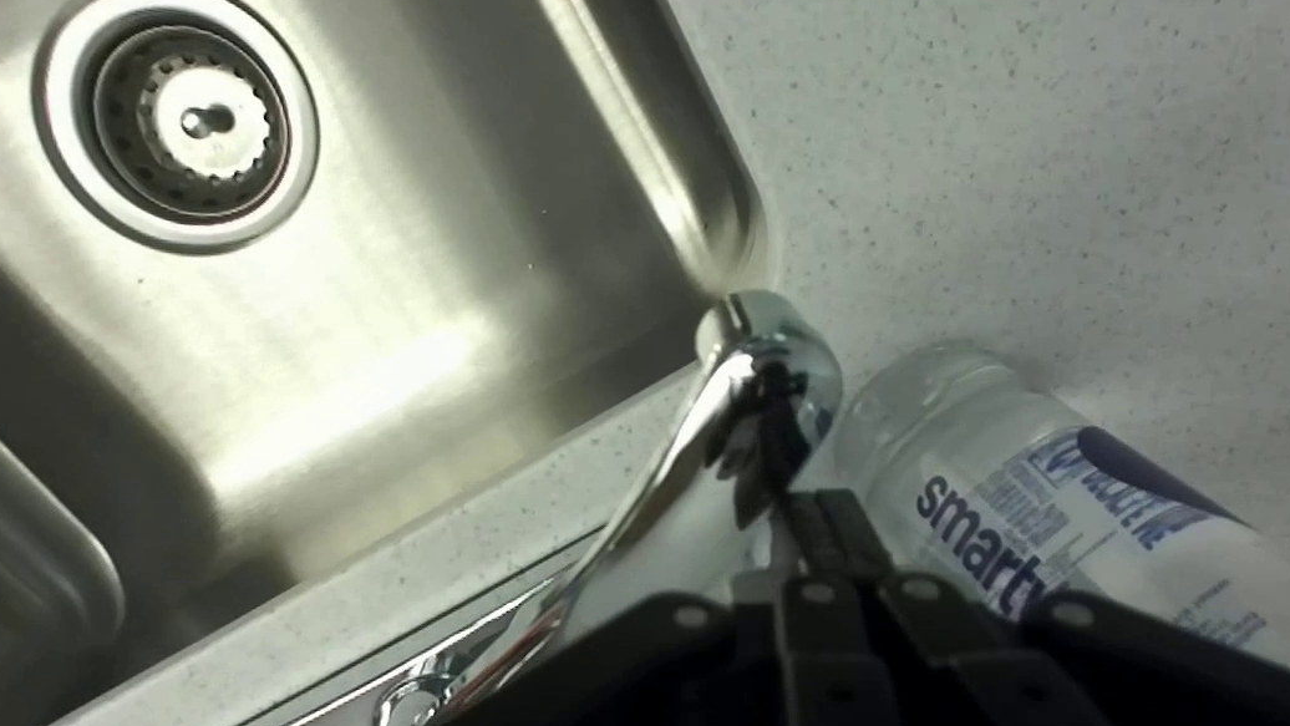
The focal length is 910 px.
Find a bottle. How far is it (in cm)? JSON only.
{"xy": [1017, 503], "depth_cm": 24.8}
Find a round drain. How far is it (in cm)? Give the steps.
Position in the image: (176, 101)
Endpoints: (41, 117), (314, 117)
Size in the image = 314 - 41 = 273 px
Real size: about 11.7 cm
Distance from the camera = focal length * real size / size in the image = 910 * 11.7 / 273 = 39.0 cm
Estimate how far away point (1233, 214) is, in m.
0.32
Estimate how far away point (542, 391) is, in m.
0.45
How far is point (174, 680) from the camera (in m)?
0.34
